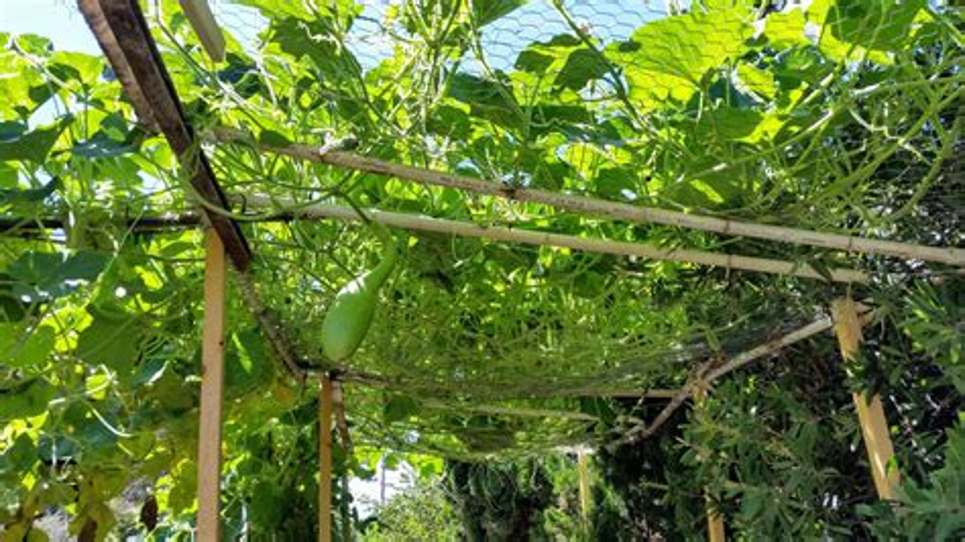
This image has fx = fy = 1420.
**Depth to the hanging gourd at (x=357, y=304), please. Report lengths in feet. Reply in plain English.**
That's 10.1 feet.

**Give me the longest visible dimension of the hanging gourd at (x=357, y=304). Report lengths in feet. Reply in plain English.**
My estimate is 1.0 feet.

